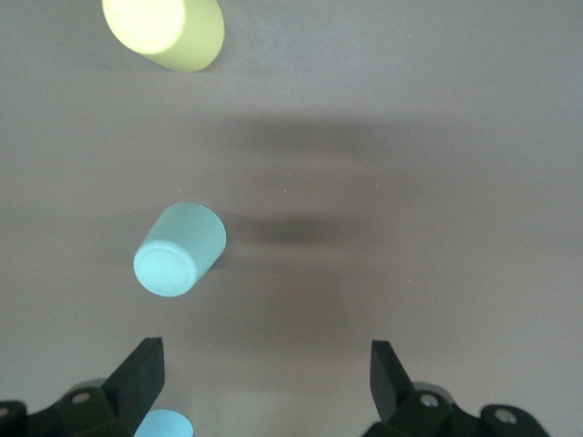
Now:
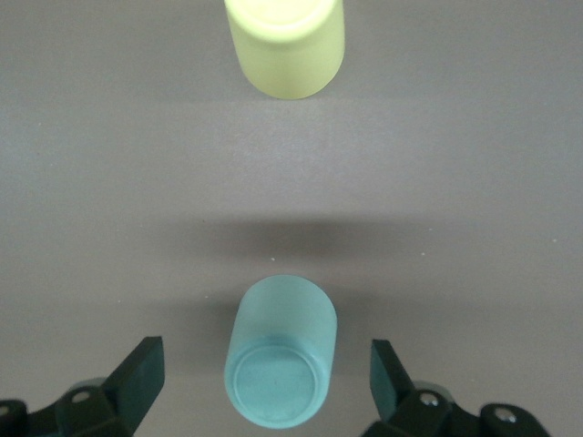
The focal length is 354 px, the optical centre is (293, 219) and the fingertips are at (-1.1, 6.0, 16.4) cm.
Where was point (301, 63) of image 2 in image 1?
[179, 57]
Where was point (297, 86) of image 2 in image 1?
[185, 66]
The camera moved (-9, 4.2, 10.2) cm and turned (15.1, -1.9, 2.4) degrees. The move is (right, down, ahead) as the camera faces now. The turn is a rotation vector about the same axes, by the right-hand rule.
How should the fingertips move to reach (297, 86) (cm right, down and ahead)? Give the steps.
Same point in image 1: (185, 66)
Lens distortion: small
With the camera's turn undone = (185, 66) rotated by (-15.1, 1.9, -2.4) degrees = (201, 172)
Disparity in x = 201 - 297 = -96 px
Pixels from centre = 201 - 293 = -92 px
Depth = (focal length * move right - pixels from centre * move ahead) / disparity = (354 * (-9) - (-92) * 10.2) / (-96) = (-3186 - (-938.4)) / (-96) = -2247.6 / (-96) = 23.4 cm
Right of the camera = (x - centre x) * depth / focal length = (297 - 293) * 23.4 / 354 = 0.3 cm
Down from the camera = (y - centre y) * depth / focal length = (86 - 219) * 23.4 / 354 = -8.8 cm
Offset = (right, down, depth) - fingertips = (0.3, -8.8, 23.4) - (-1.1, 6.0, 16.4) = (1.4, -14.8, 7.0) cm
If I closed now, would that point be between the fingertips? no
